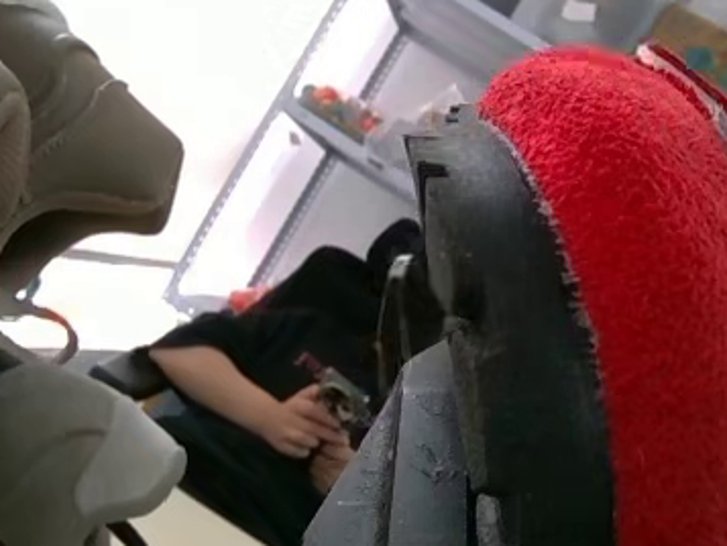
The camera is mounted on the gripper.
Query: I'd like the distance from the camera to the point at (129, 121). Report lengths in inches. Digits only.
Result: 9.3
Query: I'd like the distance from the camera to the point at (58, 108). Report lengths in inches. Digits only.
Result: 8.9
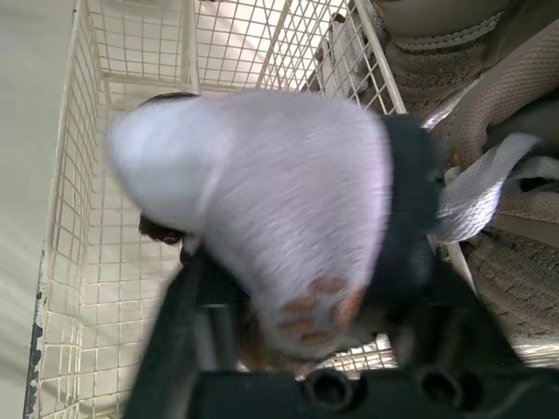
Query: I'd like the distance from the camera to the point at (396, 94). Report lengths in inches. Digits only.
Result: 4.6
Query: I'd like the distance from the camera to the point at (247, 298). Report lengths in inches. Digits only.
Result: 2.7
